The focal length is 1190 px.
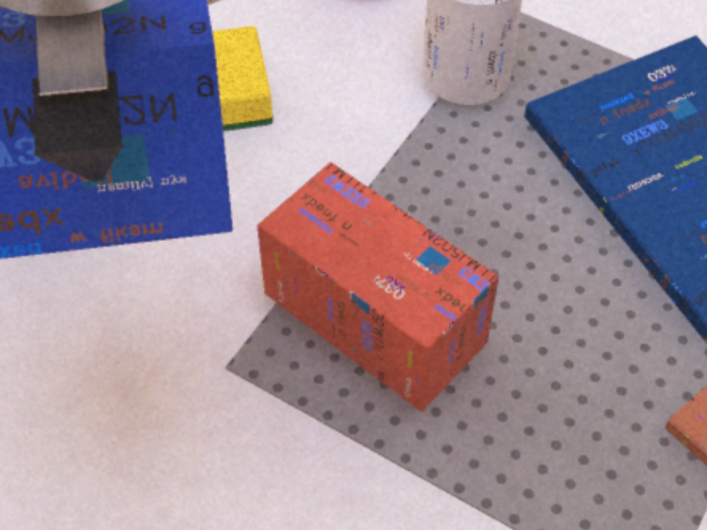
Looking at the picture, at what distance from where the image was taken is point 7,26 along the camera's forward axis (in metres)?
0.46

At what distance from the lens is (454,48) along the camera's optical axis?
2.639 ft

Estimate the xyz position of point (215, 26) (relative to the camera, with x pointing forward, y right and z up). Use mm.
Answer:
(903, -105, 181)

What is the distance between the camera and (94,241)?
491 millimetres

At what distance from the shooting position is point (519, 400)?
716mm

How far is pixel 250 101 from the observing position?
82.1 centimetres

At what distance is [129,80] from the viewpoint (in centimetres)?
44.9

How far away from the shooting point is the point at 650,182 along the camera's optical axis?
79.4 cm

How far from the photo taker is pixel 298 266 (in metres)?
0.70

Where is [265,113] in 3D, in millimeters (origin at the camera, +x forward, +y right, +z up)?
(834, -62, 106)

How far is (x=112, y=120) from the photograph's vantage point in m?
0.39
